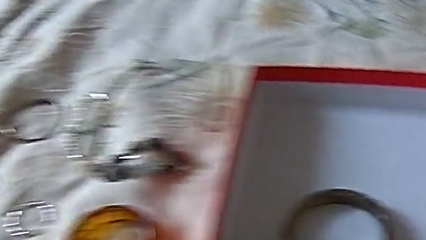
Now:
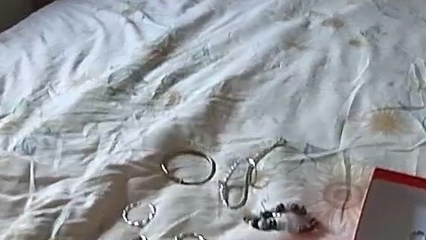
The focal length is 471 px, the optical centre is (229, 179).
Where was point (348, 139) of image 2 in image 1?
[228, 43]
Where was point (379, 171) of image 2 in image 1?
[263, 71]
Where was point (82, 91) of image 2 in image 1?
out of view
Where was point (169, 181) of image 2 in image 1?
[12, 143]
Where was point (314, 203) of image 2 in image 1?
[181, 132]
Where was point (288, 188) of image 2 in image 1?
[150, 119]
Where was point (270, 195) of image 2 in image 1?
[127, 133]
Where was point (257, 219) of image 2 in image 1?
[108, 167]
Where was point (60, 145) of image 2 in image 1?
out of view
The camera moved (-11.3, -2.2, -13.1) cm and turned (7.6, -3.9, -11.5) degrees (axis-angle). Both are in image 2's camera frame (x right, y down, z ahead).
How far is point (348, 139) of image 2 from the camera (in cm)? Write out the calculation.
Same point in image 1: (228, 43)
Lens distortion: small
With the camera's turn undone = (228, 43) rotated by (-7.6, 3.9, 11.5) degrees = (280, 113)
Disparity in x = 280 − 348 = -68 px
Pixels from centre = 280 − 229 = 51 px
Depth = (focal length × move right − pixels from centre × move ahead) ÷ disparity = (471 × (-11.3) − 51 × (-13.1)) ÷ (-68) = (-5322.3 − (-668.1)) ÷ (-68) = -4654.2 ÷ (-68) = 68.4 cm
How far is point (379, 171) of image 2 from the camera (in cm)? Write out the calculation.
Same point in image 1: (263, 71)
Lens distortion: too large to triangulate
Depth by eye ≈ 53.9 cm
